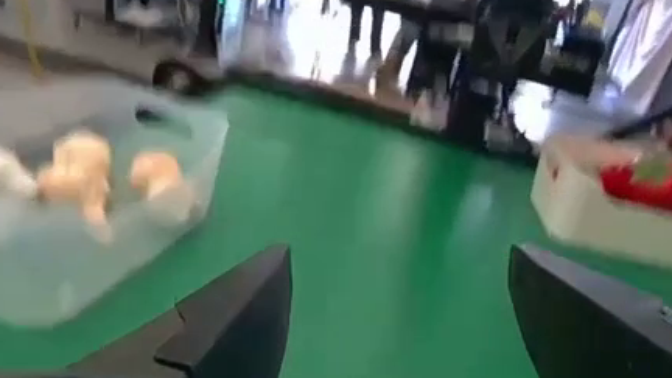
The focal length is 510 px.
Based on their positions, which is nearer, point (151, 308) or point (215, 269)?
point (151, 308)

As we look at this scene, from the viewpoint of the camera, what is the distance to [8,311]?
0.931 ft

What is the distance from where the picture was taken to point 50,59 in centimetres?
347.4

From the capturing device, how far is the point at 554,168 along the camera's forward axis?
52.8cm

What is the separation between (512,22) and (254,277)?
50.6 centimetres

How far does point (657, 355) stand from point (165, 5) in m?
4.955

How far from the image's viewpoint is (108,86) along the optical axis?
1.411 feet

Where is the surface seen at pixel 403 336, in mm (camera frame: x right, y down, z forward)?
(46, 99, 337)

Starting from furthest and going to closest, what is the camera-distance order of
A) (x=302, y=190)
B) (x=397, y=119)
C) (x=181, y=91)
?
(x=397, y=119), (x=181, y=91), (x=302, y=190)

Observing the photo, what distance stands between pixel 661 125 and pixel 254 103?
1.883ft

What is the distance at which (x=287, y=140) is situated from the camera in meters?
0.616

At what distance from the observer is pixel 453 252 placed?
1.473 feet

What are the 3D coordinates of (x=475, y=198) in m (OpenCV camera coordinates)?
(0.159, 0.011, 0.568)

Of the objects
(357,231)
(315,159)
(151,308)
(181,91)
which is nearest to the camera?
(151,308)

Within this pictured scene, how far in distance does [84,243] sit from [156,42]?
451.5cm

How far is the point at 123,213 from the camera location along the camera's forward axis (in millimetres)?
311

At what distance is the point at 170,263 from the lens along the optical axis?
362 mm

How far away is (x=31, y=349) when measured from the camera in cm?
27.5

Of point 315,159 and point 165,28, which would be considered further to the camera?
point 165,28

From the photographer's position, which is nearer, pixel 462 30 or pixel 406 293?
pixel 406 293

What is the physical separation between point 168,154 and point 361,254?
0.611 feet

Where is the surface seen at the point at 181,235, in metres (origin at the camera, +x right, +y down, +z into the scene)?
(-0.119, 0.036, 0.395)

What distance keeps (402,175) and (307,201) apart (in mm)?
147
